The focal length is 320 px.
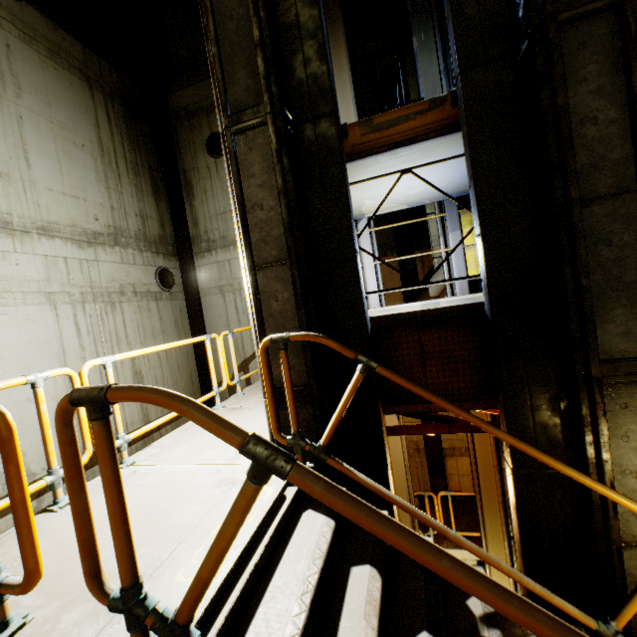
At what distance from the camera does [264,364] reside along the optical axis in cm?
310

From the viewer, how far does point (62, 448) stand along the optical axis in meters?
1.53

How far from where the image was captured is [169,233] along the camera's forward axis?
36.1 feet

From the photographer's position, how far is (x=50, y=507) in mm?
3096

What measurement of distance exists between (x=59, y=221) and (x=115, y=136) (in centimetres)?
362

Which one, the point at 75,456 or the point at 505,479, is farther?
the point at 505,479

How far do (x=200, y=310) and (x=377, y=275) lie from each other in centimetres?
702

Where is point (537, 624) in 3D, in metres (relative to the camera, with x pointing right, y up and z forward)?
(0.71, -0.99, 1.03)

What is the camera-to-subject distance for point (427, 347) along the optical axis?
3.74m

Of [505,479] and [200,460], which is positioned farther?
[505,479]

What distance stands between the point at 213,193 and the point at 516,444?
1118cm

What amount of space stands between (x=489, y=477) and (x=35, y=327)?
33.1ft

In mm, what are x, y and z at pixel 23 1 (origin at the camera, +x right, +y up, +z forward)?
(-6830, 7337, 7371)

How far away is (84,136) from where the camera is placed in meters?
8.38

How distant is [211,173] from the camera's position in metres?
10.9

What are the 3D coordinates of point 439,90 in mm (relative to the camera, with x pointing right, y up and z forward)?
(2450, 4628, 6453)

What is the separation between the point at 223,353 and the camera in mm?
6145

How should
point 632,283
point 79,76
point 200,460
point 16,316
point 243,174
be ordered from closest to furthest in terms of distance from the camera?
point 632,283 → point 243,174 → point 200,460 → point 16,316 → point 79,76

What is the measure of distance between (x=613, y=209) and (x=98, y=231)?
33.3 ft

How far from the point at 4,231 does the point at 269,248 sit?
655cm

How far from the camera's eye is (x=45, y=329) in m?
6.87

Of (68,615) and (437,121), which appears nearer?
(68,615)

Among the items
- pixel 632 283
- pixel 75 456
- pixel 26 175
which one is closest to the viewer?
pixel 75 456
